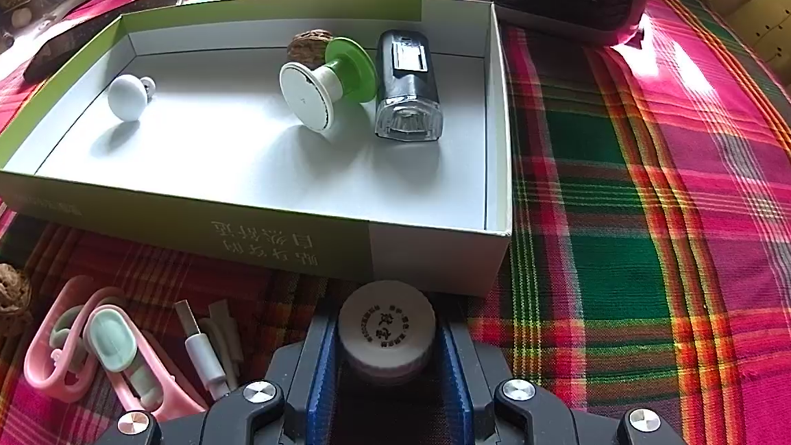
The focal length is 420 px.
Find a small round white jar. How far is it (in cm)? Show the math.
Position in the image: (386, 328)
Edge pixels: (387, 280), (387, 384)
Span in the image = 384 - 280 = 104 px
Real span ≈ 2.9 cm
Distance from the camera = focal length · real span / span in the image = 420 · 2.9 / 104 = 11.7 cm
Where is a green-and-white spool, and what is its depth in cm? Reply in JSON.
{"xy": [328, 86], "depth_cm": 16.6}
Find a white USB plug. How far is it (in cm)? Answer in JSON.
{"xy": [201, 349], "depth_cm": 10.6}
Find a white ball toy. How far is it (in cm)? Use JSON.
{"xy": [127, 97], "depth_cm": 18.8}
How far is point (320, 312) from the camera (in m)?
0.113
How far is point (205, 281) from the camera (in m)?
0.140
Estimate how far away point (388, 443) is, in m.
0.105
